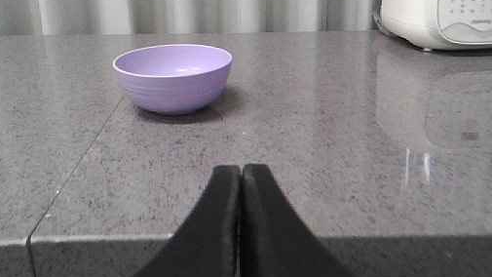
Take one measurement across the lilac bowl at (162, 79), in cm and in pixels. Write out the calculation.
Actual size ≈ 11.6 cm
Edges: (118, 79), (226, 79)
Size in pixels = 226 - 118 = 108 px
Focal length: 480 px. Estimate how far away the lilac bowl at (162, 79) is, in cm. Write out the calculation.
Depth = focal length · actual size / size in pixels = 480 · 11.6 / 108 = 51.6 cm
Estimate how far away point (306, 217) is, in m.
0.354
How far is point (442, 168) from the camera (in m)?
0.421
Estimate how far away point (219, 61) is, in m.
0.587
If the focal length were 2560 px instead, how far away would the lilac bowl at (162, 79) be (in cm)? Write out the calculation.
Depth = focal length · actual size / size in pixels = 2560 · 11.6 / 108 = 275.0 cm
